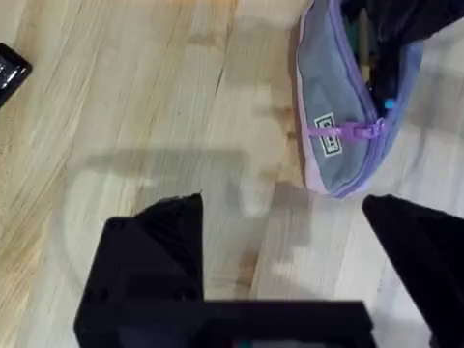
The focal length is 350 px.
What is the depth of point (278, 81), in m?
0.397
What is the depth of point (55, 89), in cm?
38.6
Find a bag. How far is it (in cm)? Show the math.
Position in the image: (347, 135)
Edge pixels: (297, 85), (402, 120)
Size in the image = sqrt((402 - 297)^2 + (120 - 85)^2) = 111 px
Physical size: about 10.5 cm
Depth = focal length * physical size / size in the image = 350 * 10.5 / 111 = 33.1 cm
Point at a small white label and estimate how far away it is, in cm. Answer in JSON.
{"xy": [324, 122], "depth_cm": 33.6}
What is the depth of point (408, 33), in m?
0.282
